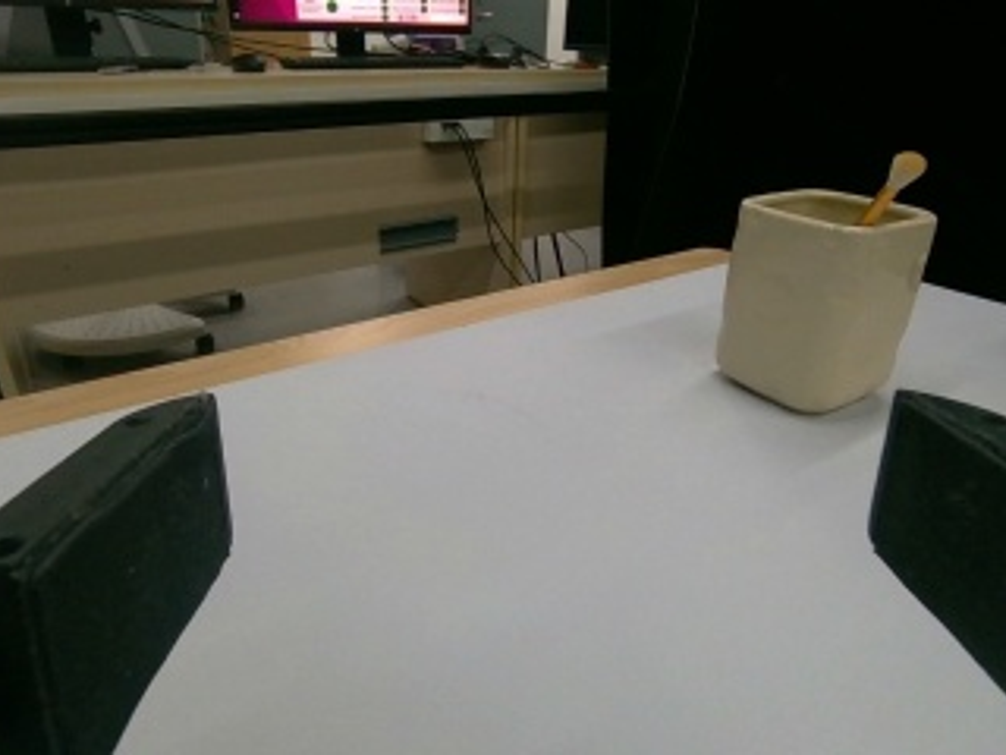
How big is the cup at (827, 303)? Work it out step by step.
Physical size ≈ 9.6 cm
Edges: (728, 283), (907, 319)
Size in the image = √((907 - 728)² + (319 - 283)²) = 183 px
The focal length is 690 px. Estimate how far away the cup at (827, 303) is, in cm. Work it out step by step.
Distance = focal length × physical size / size in the image = 690 × 9.6 / 183 = 36.2 cm
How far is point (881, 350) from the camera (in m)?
0.373
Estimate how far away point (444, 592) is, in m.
0.258
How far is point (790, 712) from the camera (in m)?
0.212
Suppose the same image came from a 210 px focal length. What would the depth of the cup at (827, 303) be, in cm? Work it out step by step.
Distance = focal length × physical size / size in the image = 210 × 9.6 / 183 = 11.0 cm
